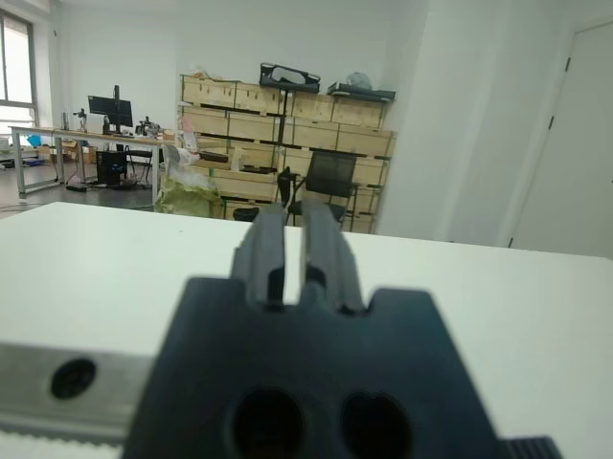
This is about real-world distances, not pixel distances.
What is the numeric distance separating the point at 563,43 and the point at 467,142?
106.7 cm

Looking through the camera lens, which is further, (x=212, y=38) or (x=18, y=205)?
(x=212, y=38)

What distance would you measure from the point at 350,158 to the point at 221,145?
4.074 feet

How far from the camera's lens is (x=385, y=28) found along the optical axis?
2.866 m

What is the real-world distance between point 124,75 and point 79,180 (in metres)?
1.390

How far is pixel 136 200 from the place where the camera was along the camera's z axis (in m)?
3.154

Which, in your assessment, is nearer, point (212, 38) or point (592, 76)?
point (592, 76)

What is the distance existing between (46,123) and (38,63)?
2.373 feet

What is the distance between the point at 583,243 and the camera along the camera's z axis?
1945 millimetres

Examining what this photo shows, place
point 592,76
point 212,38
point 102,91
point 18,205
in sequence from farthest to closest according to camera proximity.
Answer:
1. point 102,91
2. point 212,38
3. point 18,205
4. point 592,76

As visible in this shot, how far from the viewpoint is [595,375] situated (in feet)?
0.925

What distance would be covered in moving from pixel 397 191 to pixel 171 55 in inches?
117.43

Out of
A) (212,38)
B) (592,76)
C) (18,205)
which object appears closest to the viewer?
(592,76)

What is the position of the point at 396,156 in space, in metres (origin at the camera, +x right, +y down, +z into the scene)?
(0.943, -0.663, 2.510)

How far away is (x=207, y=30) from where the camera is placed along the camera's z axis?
2952 mm

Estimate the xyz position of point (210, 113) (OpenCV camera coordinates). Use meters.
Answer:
(-0.760, -1.124, 2.697)

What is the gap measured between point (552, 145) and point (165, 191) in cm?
314.5

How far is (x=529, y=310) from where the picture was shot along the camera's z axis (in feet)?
1.331

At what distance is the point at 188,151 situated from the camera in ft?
8.288

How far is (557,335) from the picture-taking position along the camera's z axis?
1.150 ft

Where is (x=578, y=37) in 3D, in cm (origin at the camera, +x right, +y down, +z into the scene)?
(228.2, -152.8, 208.9)

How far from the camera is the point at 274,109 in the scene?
2.656 meters

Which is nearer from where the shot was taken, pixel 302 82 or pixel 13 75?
pixel 302 82
